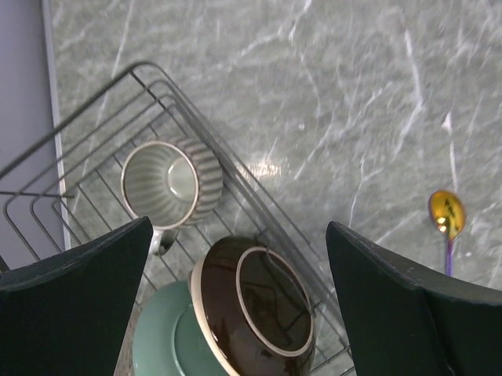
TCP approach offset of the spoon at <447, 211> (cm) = 13
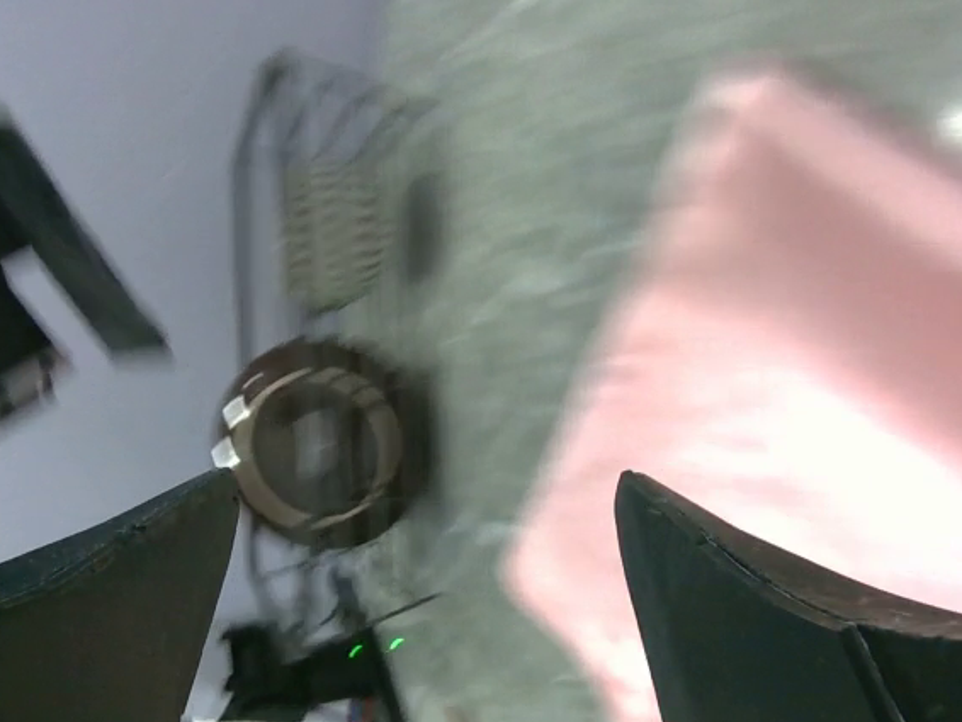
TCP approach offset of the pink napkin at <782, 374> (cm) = 7
